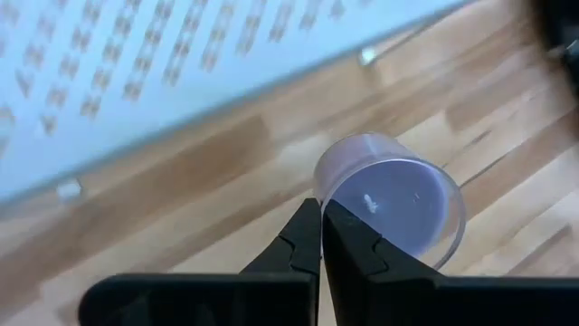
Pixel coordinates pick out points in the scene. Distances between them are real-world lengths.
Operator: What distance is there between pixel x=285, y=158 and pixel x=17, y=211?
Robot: ~22.5 cm
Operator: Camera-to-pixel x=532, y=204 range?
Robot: ~40.6 cm
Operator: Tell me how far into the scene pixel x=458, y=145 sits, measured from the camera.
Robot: ~36.1 cm
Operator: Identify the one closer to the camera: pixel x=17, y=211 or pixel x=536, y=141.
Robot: Pixel x=17, y=211
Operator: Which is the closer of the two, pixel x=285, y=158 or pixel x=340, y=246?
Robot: Pixel x=340, y=246
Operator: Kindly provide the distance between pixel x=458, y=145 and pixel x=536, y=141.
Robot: ~14.1 cm
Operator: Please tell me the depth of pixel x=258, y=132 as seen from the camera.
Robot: ~28.5 cm
